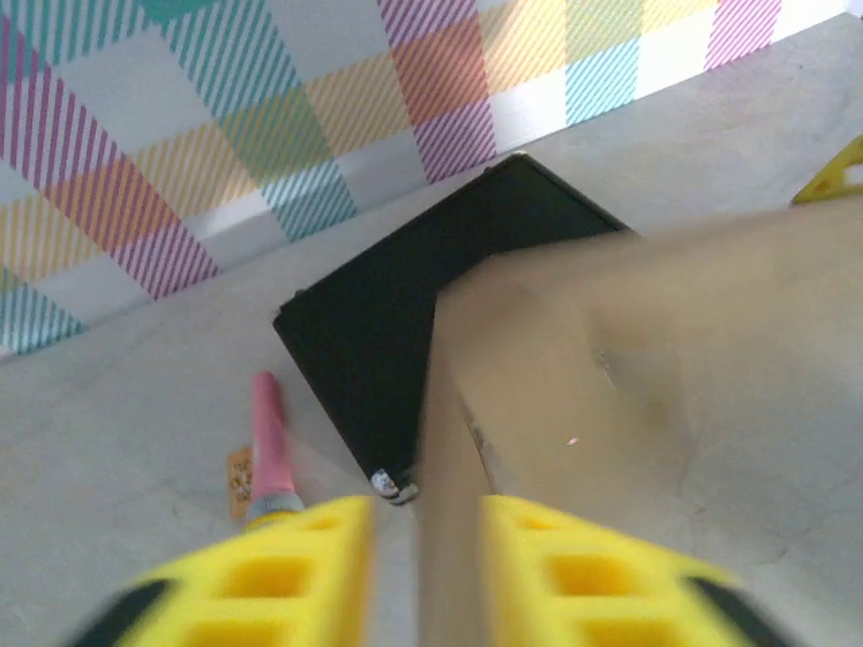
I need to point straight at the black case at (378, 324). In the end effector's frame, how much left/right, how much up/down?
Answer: left: 3.8 cm and down: 12.3 cm
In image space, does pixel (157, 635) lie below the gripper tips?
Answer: yes
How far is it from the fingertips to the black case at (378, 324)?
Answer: 35.9 cm
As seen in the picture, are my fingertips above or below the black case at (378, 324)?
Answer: below
